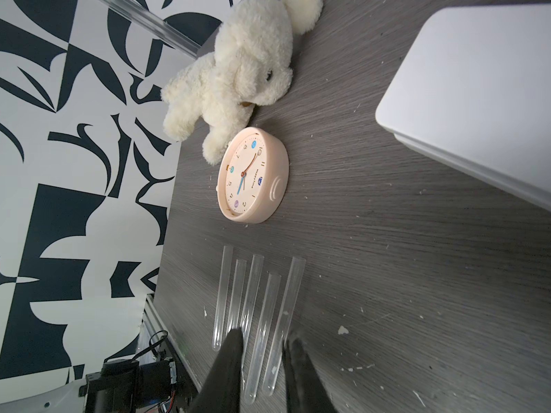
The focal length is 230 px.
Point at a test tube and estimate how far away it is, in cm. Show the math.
Location: (297, 268)
Edge pixels: (265, 394), (299, 258)
Size in pixels = √((299 − 265)² + (394 − 258)²) = 140 px
True size ≈ 15.3 cm
Distance = focal length × true size / size in pixels = 230 × 15.3 / 140 = 25.1 cm
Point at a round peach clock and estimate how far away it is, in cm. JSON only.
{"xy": [253, 177], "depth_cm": 29.9}
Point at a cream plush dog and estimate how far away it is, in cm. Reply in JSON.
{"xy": [241, 75], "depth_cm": 26.7}
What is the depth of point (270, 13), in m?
0.258
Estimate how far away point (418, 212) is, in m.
0.181
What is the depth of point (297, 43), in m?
0.323
